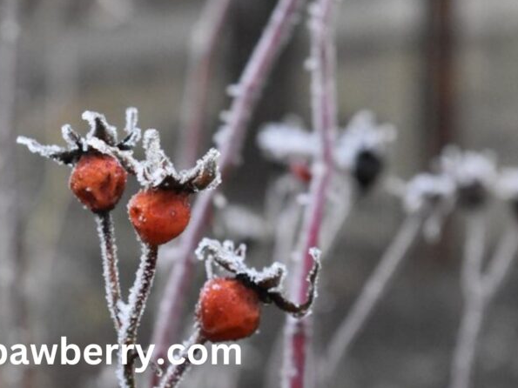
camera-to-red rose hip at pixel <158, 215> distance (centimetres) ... 33
